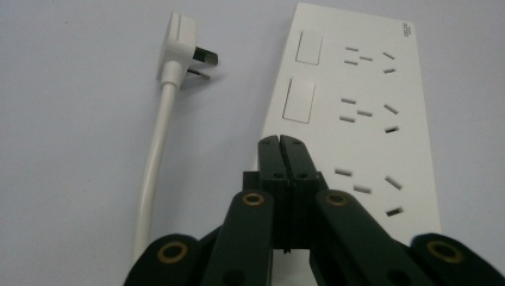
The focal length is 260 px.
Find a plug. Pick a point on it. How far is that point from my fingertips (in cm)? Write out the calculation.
Where the fingertips would meet: at (274, 160), depth ≈ 11.4 cm
Plug: at (181, 50), depth ≈ 14.9 cm
Forward = object depth − fingertip depth = 14.9 − 11.4 = 3.5 cm
Right of the fingertips ≈ -5.1 cm
Down from the fingertips ≈ -6.1 cm
Total distance = √(forward² + right² + down²) = √(3.5² + (-5.1)² + (-6.1)²) = 8.7 cm
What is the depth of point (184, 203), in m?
0.136
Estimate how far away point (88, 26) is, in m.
0.204
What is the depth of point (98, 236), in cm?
12.6
